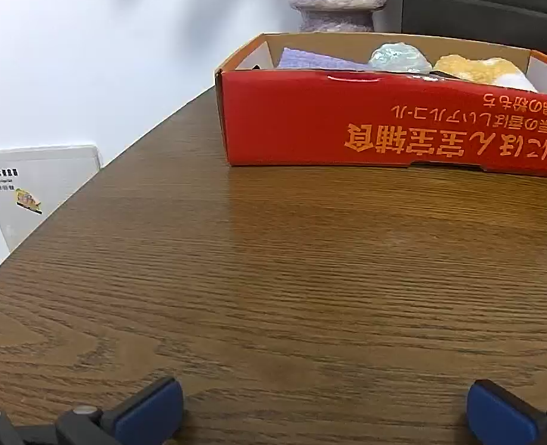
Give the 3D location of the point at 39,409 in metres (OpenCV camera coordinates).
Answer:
(-0.097, 0.071, 0.150)

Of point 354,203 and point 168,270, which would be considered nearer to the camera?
point 168,270

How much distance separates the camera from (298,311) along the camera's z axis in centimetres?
19.1

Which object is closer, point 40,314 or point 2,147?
point 40,314

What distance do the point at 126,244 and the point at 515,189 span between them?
10.13 inches

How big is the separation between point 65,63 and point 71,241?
687 mm

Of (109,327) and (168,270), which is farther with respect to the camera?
(168,270)

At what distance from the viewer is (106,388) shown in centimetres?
15.9

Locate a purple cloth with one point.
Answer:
(311, 59)

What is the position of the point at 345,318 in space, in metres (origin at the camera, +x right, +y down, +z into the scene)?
(0.031, 0.041, 0.184)

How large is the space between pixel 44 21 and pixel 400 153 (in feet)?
2.59

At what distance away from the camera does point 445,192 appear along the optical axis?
0.904ft

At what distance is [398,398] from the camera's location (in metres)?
0.15

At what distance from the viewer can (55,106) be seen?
835 mm

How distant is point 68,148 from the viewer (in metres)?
0.87

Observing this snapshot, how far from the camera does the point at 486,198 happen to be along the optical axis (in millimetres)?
269

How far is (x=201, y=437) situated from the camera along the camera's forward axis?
0.14 m

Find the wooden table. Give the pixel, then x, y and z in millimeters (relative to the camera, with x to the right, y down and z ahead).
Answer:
(335, 294), at (28, 32, 198)

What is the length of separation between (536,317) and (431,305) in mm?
51
